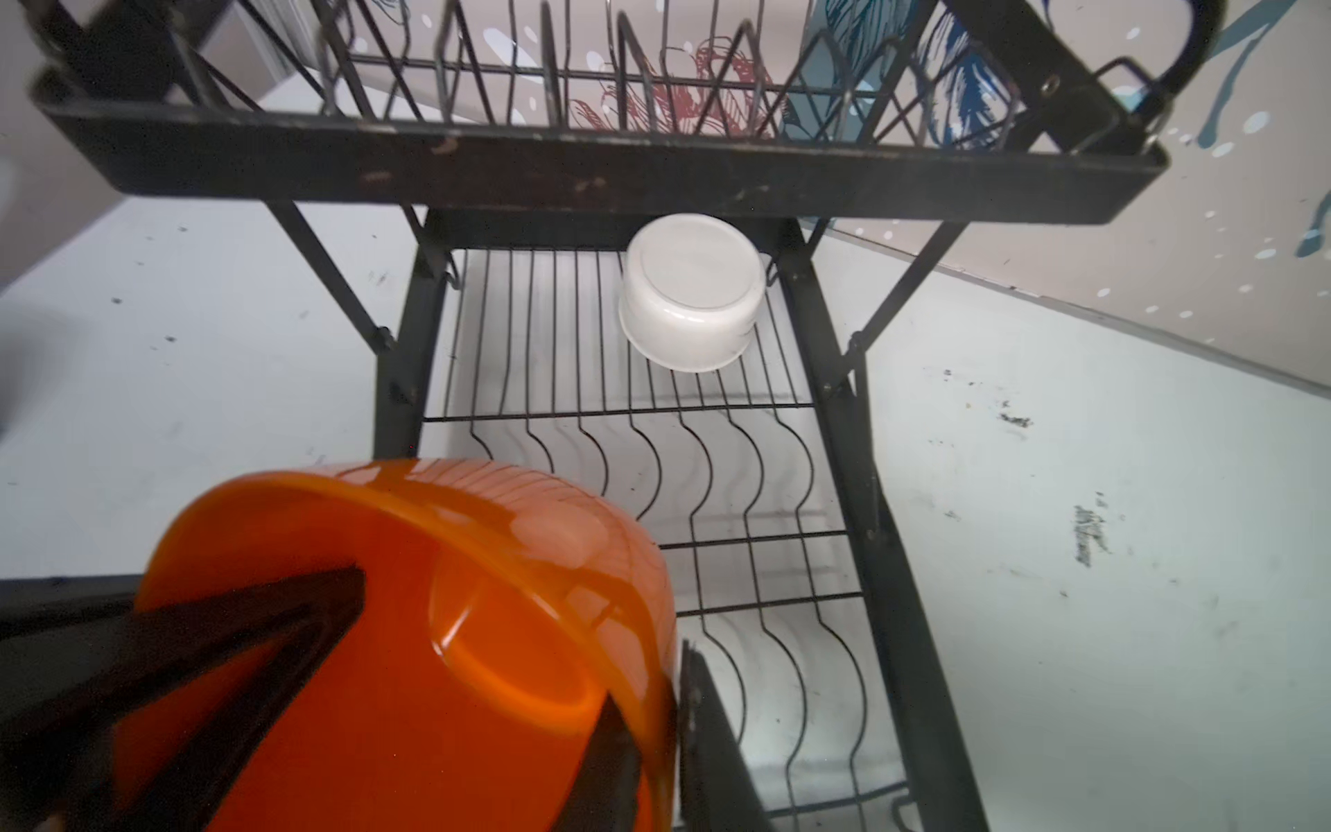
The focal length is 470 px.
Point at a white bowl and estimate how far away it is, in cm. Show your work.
Pixel: (695, 284)
Endpoints: (623, 280), (760, 306)
Span in pixels = √((760 - 623)² + (306 - 280)²) = 139 px
Real span ≈ 9.6 cm
Distance = focal length · real span / span in pixels = 470 · 9.6 / 139 = 32.5 cm
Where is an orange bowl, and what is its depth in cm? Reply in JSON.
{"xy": [437, 726], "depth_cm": 14.2}
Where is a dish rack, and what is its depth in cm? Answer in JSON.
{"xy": [825, 564], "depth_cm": 30.0}
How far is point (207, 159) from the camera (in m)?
0.095
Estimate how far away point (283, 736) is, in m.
0.119
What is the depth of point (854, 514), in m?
0.299
